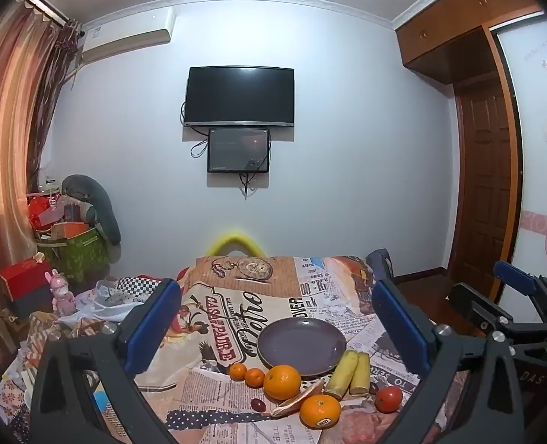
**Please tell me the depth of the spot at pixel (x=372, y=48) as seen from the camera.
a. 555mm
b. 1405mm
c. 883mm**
b

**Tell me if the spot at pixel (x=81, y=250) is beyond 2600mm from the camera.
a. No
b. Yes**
a

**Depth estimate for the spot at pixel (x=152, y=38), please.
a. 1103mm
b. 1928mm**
a

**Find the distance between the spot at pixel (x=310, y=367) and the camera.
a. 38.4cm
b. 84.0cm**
a

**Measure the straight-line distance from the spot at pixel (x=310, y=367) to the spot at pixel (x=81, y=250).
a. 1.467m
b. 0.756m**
a

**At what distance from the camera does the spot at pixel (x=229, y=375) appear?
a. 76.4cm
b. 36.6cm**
b

